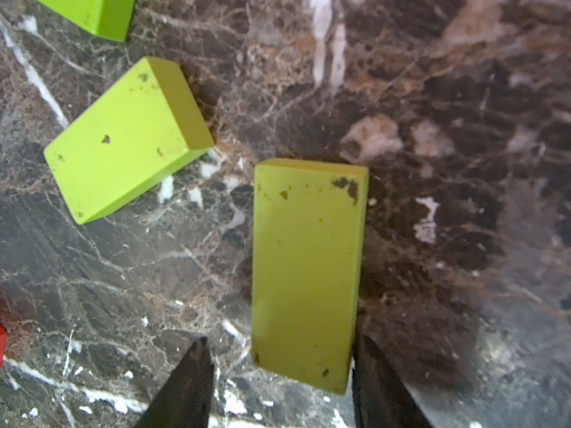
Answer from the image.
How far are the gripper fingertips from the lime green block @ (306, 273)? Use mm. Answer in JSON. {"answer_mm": 28}
